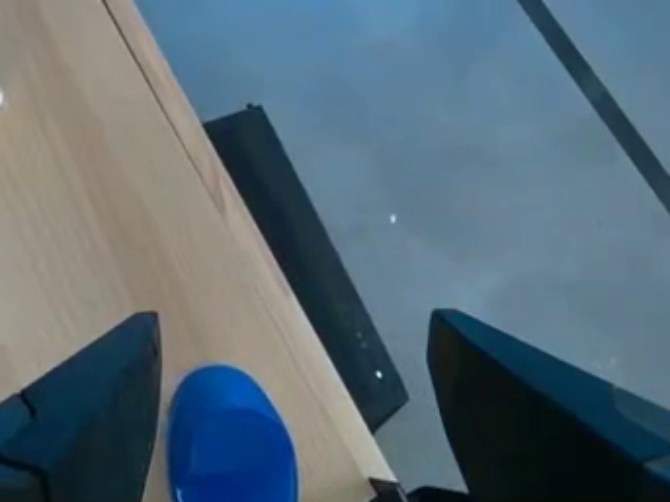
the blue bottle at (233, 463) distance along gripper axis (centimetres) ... 6
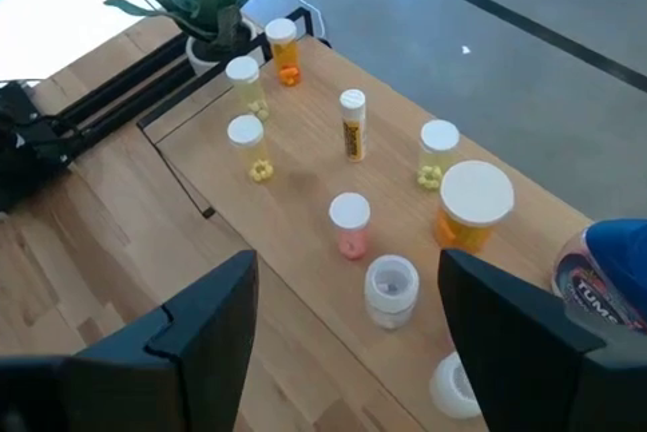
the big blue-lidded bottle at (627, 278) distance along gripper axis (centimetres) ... 10
